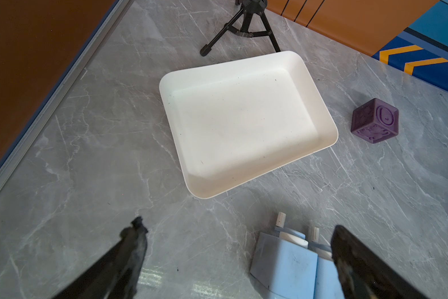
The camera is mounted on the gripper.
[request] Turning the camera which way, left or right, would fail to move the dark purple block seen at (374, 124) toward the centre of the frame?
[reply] Left
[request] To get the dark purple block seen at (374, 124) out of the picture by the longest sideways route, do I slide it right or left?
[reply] Left
